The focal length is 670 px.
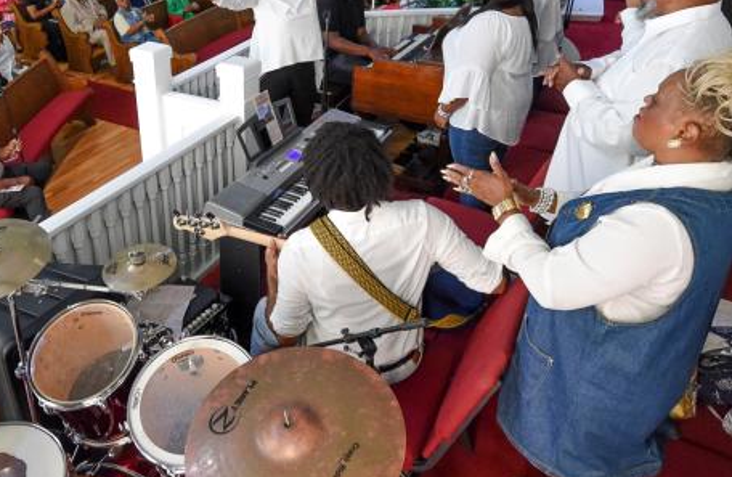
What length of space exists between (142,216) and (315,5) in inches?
71.0

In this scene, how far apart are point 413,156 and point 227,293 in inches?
83.6

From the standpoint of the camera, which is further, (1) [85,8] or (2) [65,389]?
(1) [85,8]

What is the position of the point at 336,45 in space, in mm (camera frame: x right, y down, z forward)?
(-232, -1401, 4801)

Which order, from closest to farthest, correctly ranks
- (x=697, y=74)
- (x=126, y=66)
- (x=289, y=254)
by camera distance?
1. (x=697, y=74)
2. (x=289, y=254)
3. (x=126, y=66)

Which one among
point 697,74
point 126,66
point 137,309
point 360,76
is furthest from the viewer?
point 126,66

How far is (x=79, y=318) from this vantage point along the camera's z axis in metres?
2.30

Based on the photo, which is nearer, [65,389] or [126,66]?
[65,389]

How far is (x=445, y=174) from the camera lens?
202 centimetres

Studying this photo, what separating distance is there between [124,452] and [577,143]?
2.06m

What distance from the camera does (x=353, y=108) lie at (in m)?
5.31

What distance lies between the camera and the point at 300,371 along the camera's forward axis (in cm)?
169

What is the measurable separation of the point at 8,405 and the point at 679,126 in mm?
2291

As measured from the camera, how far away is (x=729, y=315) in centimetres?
262

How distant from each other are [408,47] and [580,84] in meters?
2.75

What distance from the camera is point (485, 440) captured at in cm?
277

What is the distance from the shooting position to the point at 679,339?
5.62ft

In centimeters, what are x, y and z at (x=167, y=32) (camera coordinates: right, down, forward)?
(-175, -181, 560)

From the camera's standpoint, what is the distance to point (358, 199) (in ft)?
6.20

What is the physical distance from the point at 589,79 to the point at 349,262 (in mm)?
1538

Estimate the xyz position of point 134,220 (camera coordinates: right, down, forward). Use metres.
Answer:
(-1.12, -0.08, 3.10)

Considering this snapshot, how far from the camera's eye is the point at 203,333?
2675mm
